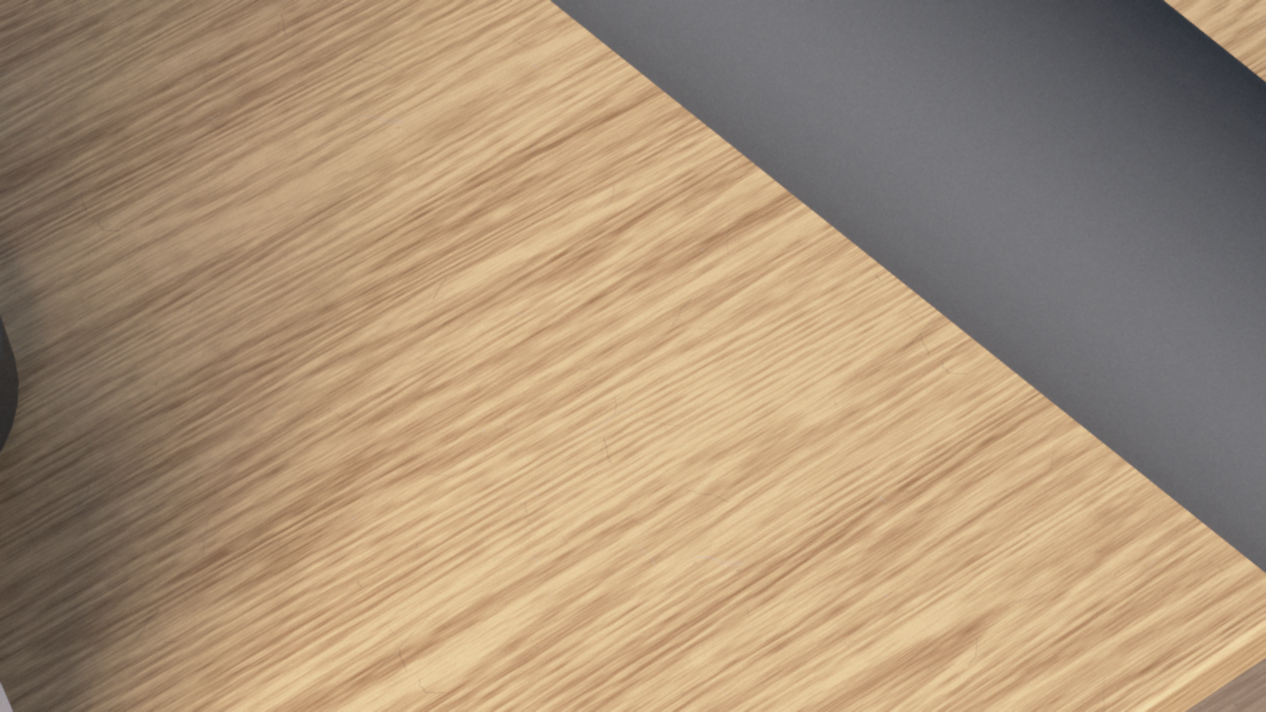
Operator: how much deeper in the frame is the point at [12, 385] than the point at [932, 1]
A) 74.9 centimeters
B) 47.6 centimeters
Robot: B
Operator: Relative to the camera, is the point at [170, 584] nearer than the point at [974, 155]?
A) Yes
B) No
Robot: B
Operator: How far away does the point at [1139, 266] sit from the point where this was shot?
A) 18.7 centimeters
B) 38.7 centimeters
C) 80.2 centimeters
Robot: B
